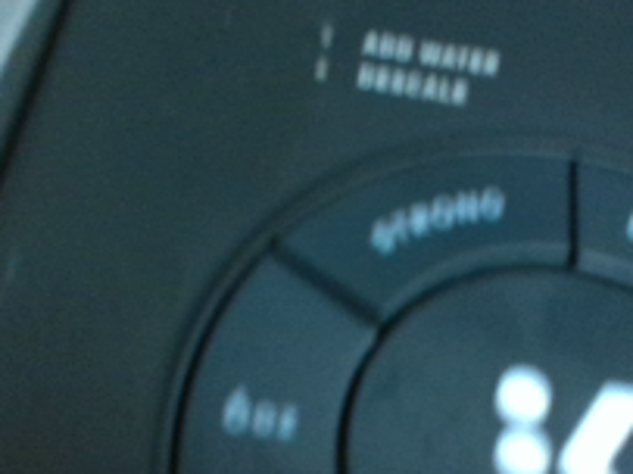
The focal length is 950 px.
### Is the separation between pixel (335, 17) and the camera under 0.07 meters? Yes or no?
no

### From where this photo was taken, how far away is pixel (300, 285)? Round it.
around 9 centimeters

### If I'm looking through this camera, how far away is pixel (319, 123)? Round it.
around 10 centimeters

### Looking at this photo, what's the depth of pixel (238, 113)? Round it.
around 10 centimeters

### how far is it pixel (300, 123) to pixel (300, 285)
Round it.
around 2 centimeters

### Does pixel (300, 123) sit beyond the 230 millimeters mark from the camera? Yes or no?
no

